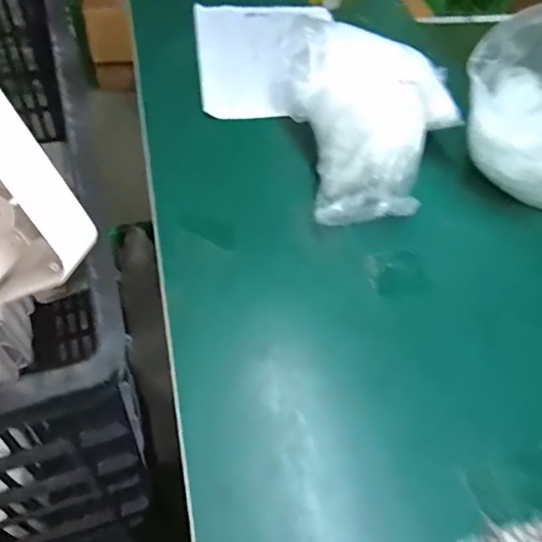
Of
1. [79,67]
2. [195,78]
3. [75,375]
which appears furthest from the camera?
[79,67]

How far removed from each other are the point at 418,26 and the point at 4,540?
888 mm

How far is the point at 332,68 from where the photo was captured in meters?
0.535

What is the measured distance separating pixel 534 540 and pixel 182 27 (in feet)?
2.471

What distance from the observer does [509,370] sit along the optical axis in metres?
0.612

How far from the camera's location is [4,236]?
0.306 meters

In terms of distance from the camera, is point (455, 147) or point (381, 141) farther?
point (455, 147)

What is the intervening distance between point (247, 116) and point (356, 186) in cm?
20.2

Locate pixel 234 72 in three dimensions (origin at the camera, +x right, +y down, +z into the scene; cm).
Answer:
(-4.8, -26.0, 66.8)

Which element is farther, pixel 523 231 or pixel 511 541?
pixel 523 231

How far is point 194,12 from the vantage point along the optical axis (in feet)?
2.560

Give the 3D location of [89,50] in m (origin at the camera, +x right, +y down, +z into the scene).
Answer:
(-0.602, -0.731, 1.694)

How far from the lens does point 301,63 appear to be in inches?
22.28

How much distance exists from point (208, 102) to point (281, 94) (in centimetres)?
9.1

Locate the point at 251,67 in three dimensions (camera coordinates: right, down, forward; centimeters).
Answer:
(-2.6, -27.1, 68.0)

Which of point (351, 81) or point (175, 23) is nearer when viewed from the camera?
point (351, 81)

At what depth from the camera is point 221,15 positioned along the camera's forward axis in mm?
781

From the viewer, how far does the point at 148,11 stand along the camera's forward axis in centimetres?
77.5

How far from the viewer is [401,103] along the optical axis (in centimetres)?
49.7

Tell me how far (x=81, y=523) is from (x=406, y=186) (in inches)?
17.62

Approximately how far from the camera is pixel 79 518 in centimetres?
49.0

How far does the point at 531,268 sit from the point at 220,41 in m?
0.510

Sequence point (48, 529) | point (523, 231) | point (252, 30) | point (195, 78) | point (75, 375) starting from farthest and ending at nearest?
point (252, 30)
point (195, 78)
point (523, 231)
point (48, 529)
point (75, 375)
